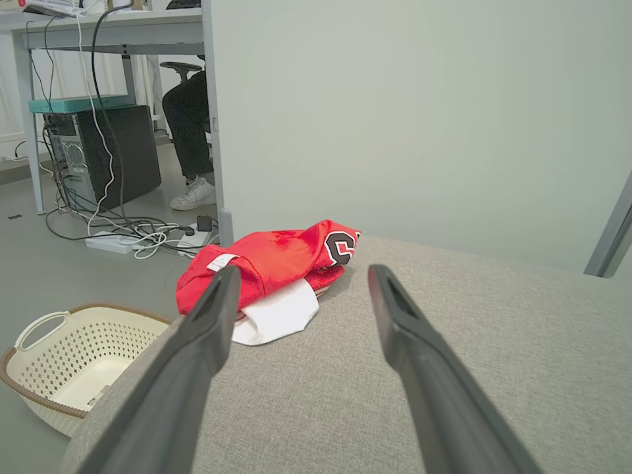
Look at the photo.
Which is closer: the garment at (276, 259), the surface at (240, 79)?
The garment at (276, 259)
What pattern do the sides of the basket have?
The sides of the basket are covered with many small perforations.
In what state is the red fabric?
Crumpled in a heap
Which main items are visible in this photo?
The photo shows a red and white piece of fabric, a cream basket, a grey upholstered surface, a desk, a black computer tower, cables, and part of a seated person.
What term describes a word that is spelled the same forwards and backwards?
Such a word is called a palindrome.
